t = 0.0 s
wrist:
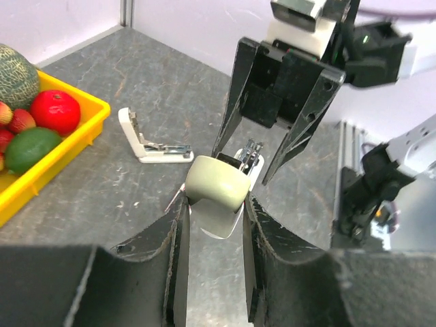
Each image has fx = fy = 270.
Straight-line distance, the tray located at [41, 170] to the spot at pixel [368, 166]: 561 mm.
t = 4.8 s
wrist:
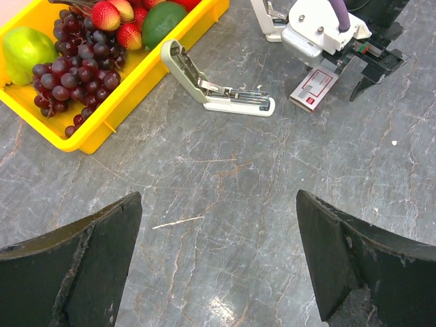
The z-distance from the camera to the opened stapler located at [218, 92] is 370 mm.
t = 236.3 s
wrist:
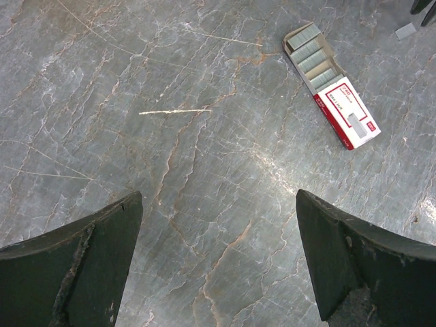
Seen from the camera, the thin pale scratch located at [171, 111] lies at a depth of 260 mm.
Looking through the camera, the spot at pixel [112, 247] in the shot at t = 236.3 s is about 109 mm away.
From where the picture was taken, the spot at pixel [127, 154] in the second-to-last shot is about 389 mm away.
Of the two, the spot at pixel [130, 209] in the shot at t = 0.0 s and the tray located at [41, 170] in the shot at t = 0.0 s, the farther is the spot at pixel [130, 209] in the shot at t = 0.0 s.
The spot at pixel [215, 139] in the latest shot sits 264 mm from the camera.
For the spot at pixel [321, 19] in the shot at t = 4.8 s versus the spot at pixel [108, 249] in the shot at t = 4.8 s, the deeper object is the spot at pixel [321, 19] in the shot at t = 4.8 s.
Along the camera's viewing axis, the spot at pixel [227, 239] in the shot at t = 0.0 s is 452 mm out.
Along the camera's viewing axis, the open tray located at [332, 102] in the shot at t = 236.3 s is 271 mm out.
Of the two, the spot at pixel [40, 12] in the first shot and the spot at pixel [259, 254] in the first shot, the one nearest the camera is the spot at pixel [259, 254] in the first shot.
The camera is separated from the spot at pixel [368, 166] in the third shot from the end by 522 mm.
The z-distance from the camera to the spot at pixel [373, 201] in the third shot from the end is 535 mm.
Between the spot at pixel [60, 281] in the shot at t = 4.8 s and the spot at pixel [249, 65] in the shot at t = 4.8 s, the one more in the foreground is the spot at pixel [60, 281] in the shot at t = 4.8 s.
